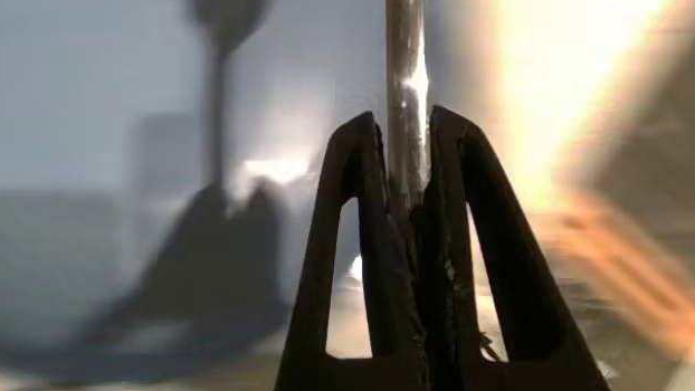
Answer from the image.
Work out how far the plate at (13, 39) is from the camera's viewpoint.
Approx. 21.4 centimeters.
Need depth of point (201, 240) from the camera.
Approx. 22.2 centimeters.
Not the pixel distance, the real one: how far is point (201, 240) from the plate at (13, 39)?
Approx. 8.3 centimeters.
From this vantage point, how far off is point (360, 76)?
Approx. 22.9 centimeters.
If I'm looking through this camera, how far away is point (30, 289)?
Approx. 21.4 centimeters.
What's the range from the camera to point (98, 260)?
Approx. 21.8 centimeters.
